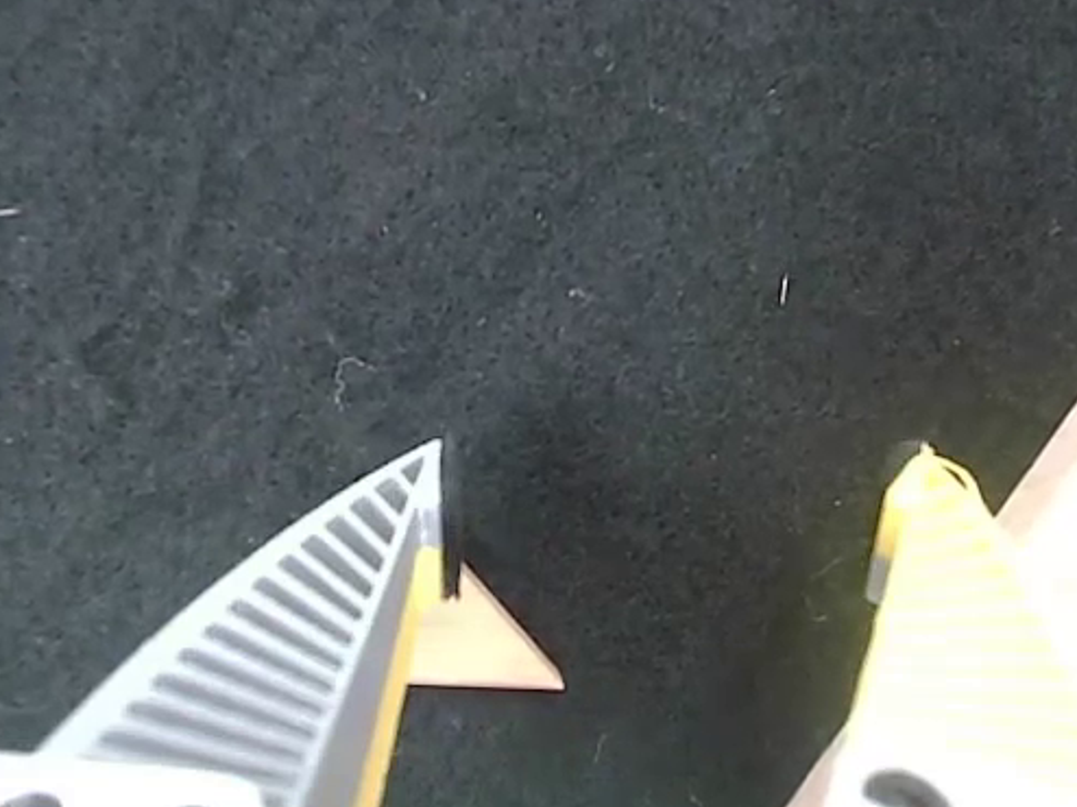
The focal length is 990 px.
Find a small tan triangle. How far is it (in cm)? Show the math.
Pixel: (482, 651)
Endpoints: (483, 687), (486, 586)
Span in the image = sqrt((486 - 483)^2 + (687 - 586)^2) = 101 px
Physical span: about 1.5 cm
Distance from the camera = focal length * physical span / span in the image = 990 * 1.5 / 101 = 14.7 cm
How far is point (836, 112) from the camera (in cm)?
15.1
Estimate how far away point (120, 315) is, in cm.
14.1
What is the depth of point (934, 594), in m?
0.096
